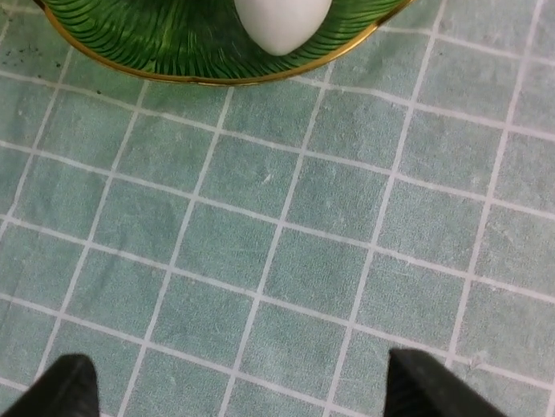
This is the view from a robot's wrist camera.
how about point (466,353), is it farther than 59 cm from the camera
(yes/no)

No

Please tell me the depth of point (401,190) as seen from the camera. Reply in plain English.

The estimated depth of point (401,190) from the camera is 38.4 cm.

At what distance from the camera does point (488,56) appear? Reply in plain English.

The camera is separated from point (488,56) by 40.2 cm.

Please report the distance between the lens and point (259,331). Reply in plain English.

In this image, the depth of point (259,331) is roughly 36.8 cm.

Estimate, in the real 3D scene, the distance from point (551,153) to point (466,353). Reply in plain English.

In the real scene, point (551,153) and point (466,353) are separated by 11.2 cm, point to point.

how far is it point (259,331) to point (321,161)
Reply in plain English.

Point (321,161) lies at a distance from point (259,331) of about 9.5 cm.

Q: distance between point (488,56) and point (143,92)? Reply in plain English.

The estimated distance from point (143,92) to point (488,56) is 18.8 cm.

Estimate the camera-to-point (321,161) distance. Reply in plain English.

Measured from the camera, point (321,161) is 39.0 cm away.

